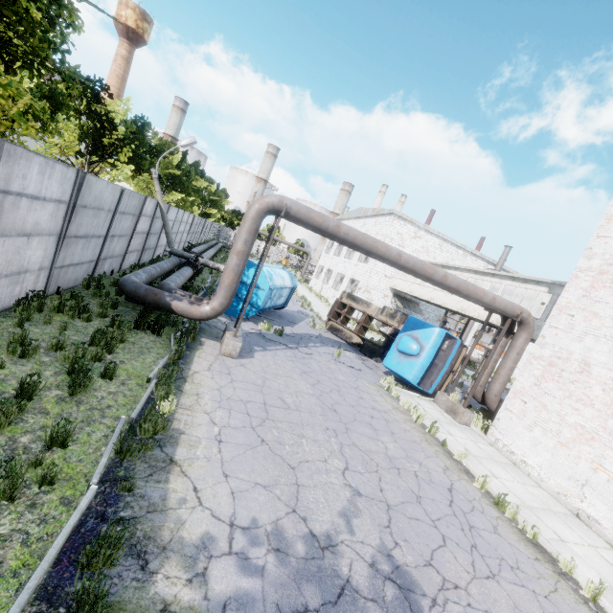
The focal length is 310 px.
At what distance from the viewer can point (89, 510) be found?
3.77 metres

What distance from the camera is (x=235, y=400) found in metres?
7.52

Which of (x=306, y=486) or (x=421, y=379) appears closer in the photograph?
(x=306, y=486)

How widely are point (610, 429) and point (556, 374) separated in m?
2.17

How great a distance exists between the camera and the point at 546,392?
10758mm

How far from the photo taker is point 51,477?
3.84 metres

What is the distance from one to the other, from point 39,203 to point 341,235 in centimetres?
783

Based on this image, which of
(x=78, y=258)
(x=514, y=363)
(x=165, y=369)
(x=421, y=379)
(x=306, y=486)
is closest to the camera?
(x=306, y=486)

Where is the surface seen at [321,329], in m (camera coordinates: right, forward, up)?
(0.97, 20.06, -1.47)

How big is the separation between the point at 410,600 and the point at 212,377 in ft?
19.6

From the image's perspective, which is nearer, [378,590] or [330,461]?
[378,590]

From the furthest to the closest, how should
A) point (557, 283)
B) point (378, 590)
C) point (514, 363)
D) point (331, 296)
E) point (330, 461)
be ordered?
point (331, 296) > point (557, 283) > point (514, 363) > point (330, 461) > point (378, 590)

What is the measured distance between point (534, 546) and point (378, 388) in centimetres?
682

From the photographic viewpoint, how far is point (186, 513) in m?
4.22

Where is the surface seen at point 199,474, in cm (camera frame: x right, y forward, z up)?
(-172, 495, -271)

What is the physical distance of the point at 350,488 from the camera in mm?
6094

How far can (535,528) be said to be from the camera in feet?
24.2

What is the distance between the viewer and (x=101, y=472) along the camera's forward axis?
4.15 metres

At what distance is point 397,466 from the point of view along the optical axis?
7543 millimetres

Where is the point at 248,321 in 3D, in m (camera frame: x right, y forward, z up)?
(-2.78, 14.70, -0.71)

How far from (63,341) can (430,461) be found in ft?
31.4

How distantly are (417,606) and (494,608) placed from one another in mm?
1523

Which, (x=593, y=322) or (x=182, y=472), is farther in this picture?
(x=593, y=322)
